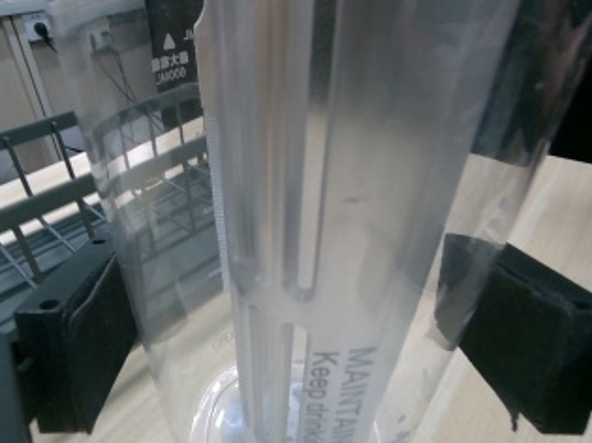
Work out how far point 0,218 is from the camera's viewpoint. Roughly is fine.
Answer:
0.14m.
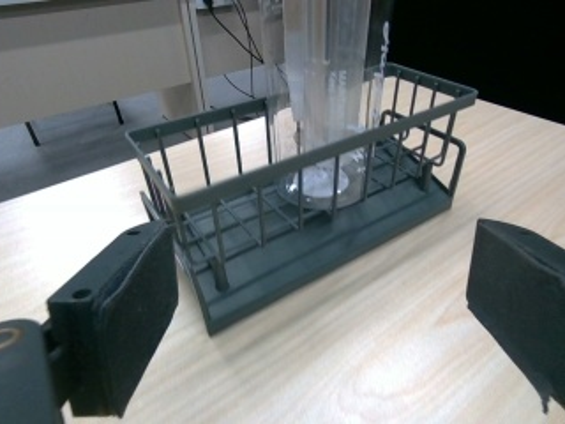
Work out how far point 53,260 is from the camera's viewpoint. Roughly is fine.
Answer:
0.30m.
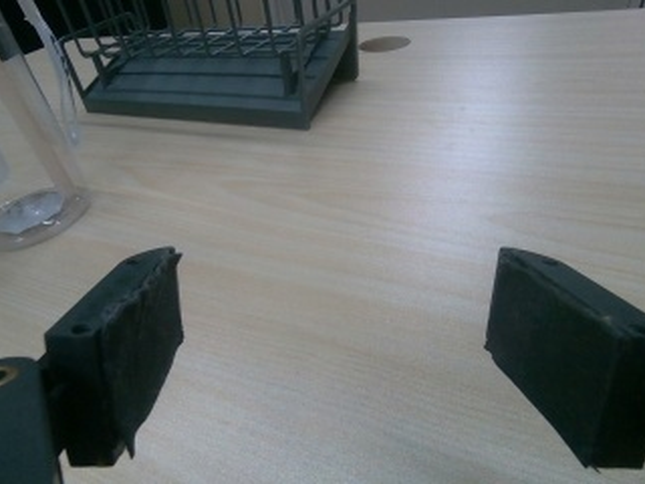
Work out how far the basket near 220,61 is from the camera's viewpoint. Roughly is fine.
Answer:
0.35m.
